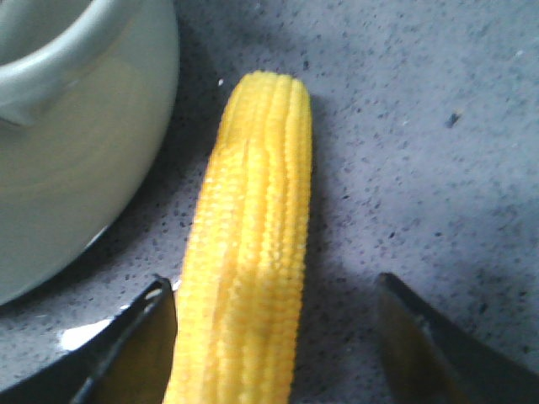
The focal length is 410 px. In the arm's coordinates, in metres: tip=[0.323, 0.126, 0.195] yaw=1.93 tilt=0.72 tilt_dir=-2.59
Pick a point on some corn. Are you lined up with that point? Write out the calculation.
Corn: at (238, 300)
Where the gripper would land if it went straight down: (294, 313)
Gap right in the image ≈ -0.019 m
Gap up in the image ≈ 0.005 m
Image right, in the arm's axes = (cos(yaw), sin(yaw)) = (cos(1.93), sin(1.93)) = (-0.352, 0.936)
Image up, in the arm's axes = (-sin(yaw), cos(yaw)) = (-0.936, -0.352)
Move = gap right * image right + gap up * image up = -0.019 * (-0.352, 0.936) + 0.005 * (-0.936, -0.352) = (0.002, -0.020) m
New position = tip + move = (0.323, 0.126) + (0.002, -0.020) = (0.325, 0.106) m
Distance to move = sqrt(0.002^2 + (-0.020)^2) = 0.02010 m
Lined up (within 0.02 m)? 0.02010 >= 0.02, so no
